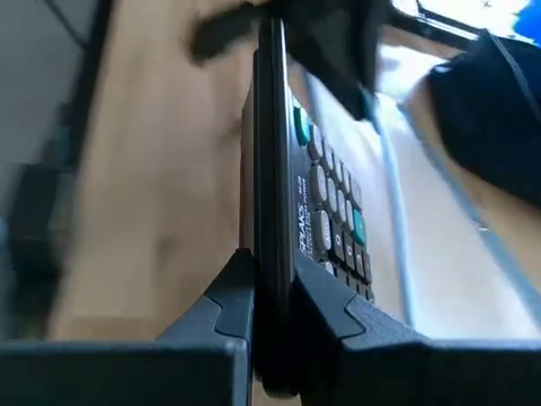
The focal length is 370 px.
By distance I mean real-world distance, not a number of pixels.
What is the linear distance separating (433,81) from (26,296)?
1.691ft

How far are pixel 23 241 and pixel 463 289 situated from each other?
33.2 centimetres

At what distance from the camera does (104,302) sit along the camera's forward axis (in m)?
0.202

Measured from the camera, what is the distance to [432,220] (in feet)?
1.196

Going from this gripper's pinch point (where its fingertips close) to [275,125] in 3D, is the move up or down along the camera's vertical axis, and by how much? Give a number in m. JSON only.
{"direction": "up", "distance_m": 0.041}

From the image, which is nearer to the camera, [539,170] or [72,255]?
[72,255]

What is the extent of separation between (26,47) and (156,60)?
10.8 cm

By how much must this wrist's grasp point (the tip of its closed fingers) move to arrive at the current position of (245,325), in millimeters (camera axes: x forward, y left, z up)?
(-47, 4, -2)

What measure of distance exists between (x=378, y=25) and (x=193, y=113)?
0.527 ft

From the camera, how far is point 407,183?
382 mm

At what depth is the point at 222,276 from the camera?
8.3cm

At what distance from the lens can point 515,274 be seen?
0.369 metres

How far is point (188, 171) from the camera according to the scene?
279 millimetres

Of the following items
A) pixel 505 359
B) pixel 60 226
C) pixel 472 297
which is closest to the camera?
pixel 505 359

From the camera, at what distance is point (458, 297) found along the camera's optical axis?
0.322 metres

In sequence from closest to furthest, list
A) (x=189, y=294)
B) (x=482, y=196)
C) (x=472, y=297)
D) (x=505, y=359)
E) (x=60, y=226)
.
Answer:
1. (x=505, y=359)
2. (x=60, y=226)
3. (x=189, y=294)
4. (x=472, y=297)
5. (x=482, y=196)

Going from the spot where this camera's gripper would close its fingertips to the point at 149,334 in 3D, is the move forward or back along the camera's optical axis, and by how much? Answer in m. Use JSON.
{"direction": "forward", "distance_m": 0.094}

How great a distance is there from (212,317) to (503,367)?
43 mm

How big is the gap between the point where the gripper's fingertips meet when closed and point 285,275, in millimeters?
25

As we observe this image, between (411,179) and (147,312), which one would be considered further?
(411,179)

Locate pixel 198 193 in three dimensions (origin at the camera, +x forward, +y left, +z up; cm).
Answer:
(27.1, 5.4, 0.7)

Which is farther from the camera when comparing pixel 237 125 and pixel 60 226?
pixel 237 125

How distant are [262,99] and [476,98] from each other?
40.8 cm

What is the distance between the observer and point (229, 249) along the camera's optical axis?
25.5 centimetres

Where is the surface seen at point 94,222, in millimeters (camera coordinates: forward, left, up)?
(225, 114, -13)

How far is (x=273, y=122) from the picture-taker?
4.24 inches

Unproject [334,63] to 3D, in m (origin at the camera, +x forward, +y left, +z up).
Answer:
(0.229, -0.038, 0.085)
